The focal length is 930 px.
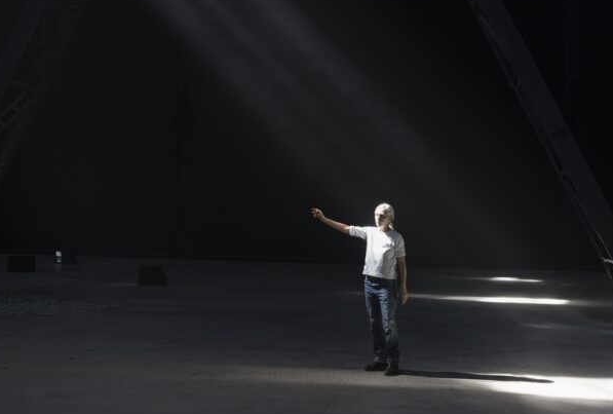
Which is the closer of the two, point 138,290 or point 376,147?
point 138,290

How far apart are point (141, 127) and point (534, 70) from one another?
20.3 meters

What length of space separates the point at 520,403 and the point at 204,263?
21.4 metres

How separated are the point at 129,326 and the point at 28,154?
68.6ft

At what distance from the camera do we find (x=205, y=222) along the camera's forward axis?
103 feet

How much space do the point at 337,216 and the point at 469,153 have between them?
467 centimetres

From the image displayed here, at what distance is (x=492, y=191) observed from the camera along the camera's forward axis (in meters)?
28.6

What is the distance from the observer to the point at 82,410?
8.23 metres

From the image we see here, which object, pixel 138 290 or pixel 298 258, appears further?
pixel 298 258

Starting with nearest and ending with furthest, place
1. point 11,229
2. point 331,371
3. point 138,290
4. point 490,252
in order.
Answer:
1. point 331,371
2. point 138,290
3. point 490,252
4. point 11,229

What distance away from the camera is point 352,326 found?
566 inches

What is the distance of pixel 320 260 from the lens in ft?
98.9

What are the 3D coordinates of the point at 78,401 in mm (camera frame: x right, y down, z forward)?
(-2087, 1778, 8634)

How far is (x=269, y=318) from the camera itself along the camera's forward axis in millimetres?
15252

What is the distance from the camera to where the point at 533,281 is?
24105 millimetres

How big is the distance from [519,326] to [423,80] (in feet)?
51.3

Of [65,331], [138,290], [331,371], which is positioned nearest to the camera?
[331,371]

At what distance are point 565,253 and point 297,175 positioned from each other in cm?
875

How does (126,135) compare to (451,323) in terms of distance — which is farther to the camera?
(126,135)

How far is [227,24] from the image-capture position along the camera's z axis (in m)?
31.0

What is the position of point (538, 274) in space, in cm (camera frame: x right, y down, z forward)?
(666, 194, 2665)

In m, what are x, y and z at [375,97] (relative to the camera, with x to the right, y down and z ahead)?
(2.17, -3.47, 29.46)

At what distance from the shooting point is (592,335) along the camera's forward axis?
13.6 m
